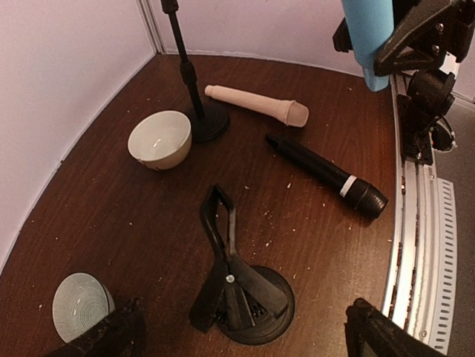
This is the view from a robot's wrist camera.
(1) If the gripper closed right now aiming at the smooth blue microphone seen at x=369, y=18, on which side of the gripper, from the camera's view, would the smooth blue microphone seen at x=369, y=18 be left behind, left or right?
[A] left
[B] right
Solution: [B]
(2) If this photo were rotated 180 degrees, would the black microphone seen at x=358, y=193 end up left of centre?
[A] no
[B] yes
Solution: [B]
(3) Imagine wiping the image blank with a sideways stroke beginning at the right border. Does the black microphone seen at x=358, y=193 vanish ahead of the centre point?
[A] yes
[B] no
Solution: [A]
